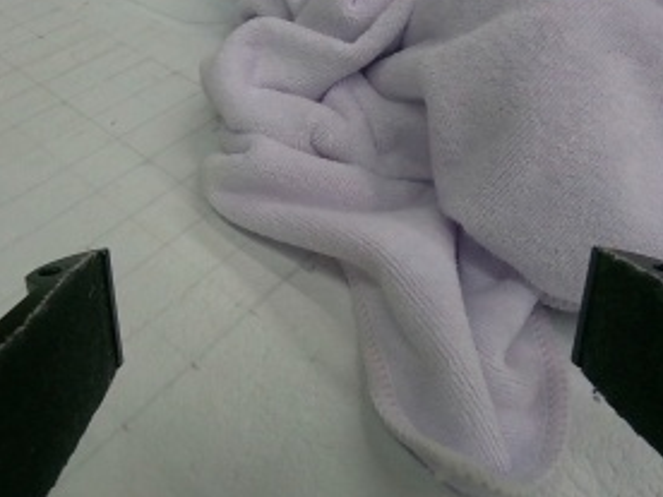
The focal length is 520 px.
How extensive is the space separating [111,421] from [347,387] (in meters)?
0.06

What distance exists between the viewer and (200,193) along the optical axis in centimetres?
18.6

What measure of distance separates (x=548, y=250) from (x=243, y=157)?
9.5cm

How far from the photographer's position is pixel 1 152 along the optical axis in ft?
0.62

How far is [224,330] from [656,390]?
10.8 centimetres

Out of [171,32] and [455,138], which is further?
[171,32]

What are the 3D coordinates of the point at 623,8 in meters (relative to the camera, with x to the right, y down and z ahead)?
(0.077, -0.064, 0.144)

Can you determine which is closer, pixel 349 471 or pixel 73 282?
pixel 73 282

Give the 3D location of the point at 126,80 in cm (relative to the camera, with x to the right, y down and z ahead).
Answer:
(-9.1, -7.4, 22.3)

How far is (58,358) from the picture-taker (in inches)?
2.85

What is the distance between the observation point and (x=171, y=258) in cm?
16.8

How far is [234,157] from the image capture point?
17.2 centimetres

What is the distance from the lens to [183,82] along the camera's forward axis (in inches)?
8.89

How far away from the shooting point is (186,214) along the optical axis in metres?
0.18

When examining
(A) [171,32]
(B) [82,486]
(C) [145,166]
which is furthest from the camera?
(A) [171,32]

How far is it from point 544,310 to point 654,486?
49mm

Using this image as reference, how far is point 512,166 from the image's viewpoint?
142mm

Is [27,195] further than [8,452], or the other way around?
[27,195]

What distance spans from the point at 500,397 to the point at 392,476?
0.03 metres

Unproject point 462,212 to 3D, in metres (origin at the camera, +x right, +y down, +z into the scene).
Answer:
(0.037, -0.010, 0.151)

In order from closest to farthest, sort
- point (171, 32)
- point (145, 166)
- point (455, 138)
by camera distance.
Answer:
point (455, 138), point (145, 166), point (171, 32)

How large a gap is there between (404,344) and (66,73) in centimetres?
19.0

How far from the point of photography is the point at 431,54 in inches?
6.24
